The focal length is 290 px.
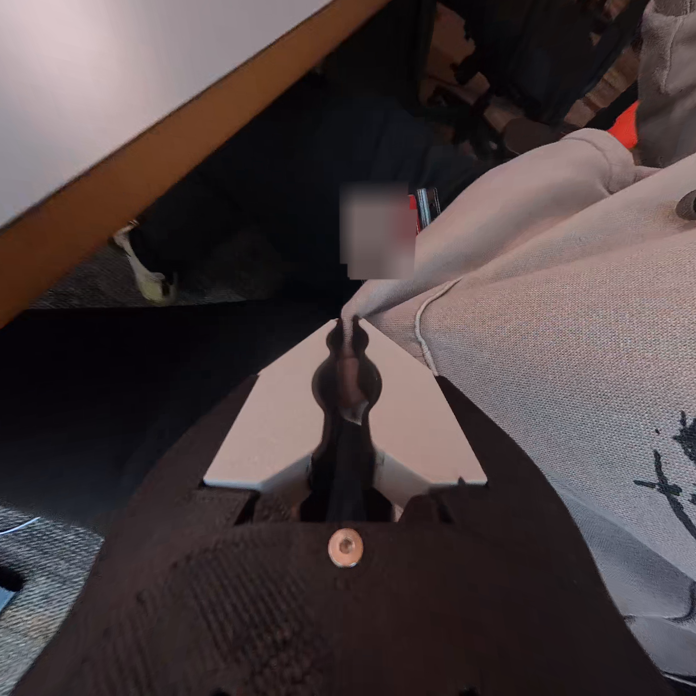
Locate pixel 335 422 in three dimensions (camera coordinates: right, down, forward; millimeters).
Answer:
(-8, 47, 183)

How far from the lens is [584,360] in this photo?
0.115 meters

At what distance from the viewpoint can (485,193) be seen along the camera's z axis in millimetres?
178

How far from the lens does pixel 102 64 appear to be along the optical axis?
0.380 ft

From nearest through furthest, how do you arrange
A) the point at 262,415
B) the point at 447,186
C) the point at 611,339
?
the point at 262,415
the point at 611,339
the point at 447,186

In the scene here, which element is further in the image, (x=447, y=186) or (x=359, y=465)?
(x=447, y=186)

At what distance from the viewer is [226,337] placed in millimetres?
222

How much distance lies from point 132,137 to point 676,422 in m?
0.222

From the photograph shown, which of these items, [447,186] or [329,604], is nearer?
[329,604]

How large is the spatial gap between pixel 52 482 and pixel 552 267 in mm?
310

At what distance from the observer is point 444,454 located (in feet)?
0.232

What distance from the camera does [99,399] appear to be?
190 mm

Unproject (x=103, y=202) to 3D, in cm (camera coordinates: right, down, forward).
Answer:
(-9.4, -5.6, 11.2)

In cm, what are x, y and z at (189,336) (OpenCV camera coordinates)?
(-11.8, -0.8, 21.6)

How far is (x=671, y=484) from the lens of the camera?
104 mm

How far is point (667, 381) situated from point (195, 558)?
0.489ft

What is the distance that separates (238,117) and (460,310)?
155 mm

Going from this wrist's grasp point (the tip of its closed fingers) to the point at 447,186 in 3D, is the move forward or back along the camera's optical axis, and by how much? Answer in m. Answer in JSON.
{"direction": "forward", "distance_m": 0.135}

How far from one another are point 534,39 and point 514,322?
115.2cm

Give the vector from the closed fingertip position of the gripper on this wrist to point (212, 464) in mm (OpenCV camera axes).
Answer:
(-31, 41, -85)

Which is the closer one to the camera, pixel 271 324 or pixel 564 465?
pixel 564 465

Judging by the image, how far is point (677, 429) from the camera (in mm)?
101

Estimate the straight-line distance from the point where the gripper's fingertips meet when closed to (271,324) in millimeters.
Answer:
101

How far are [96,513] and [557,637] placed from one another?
0.810 ft

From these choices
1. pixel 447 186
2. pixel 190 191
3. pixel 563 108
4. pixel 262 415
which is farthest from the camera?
pixel 563 108

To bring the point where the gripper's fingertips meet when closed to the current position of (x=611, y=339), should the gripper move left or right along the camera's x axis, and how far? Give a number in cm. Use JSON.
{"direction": "right", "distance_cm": 10.2}

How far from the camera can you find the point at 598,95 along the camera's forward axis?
1.869 meters
